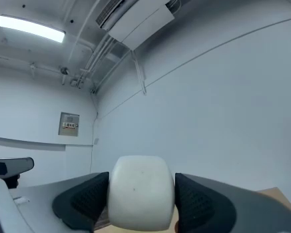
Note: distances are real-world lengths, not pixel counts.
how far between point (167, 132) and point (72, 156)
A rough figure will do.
2.0 meters

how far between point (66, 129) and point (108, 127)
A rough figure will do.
1.0 meters

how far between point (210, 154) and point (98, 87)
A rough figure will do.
2.6 meters

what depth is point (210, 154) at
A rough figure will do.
0.7 meters

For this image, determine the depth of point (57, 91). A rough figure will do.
1.8 meters

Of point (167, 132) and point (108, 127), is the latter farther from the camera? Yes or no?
yes

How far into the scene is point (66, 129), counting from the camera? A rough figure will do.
1.8 meters

